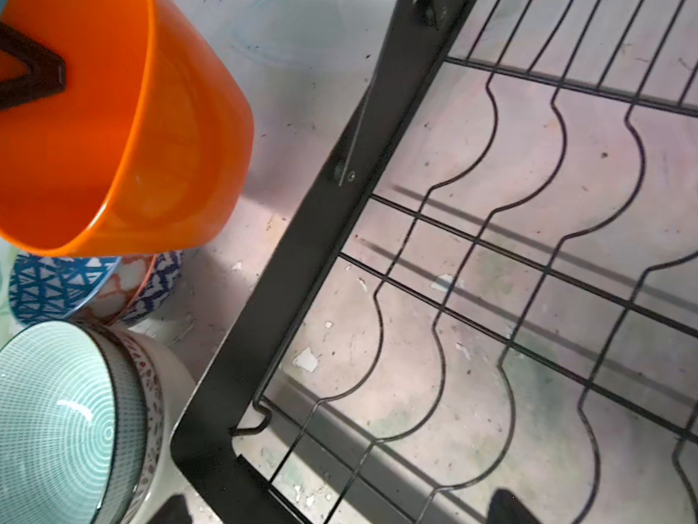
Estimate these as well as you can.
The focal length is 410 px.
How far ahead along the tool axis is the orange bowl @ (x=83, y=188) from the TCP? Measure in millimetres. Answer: It's 144 mm.
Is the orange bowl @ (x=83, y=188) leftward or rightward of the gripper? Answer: Confirmed: left.
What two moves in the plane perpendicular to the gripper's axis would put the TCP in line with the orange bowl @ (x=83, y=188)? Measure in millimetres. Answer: The gripper should go 128 mm left and 29 mm up.
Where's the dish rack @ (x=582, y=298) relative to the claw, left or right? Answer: It's right for the dish rack @ (x=582, y=298).
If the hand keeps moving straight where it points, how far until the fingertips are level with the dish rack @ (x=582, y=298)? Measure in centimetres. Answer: The dish rack @ (x=582, y=298) is 11.4 cm ahead.
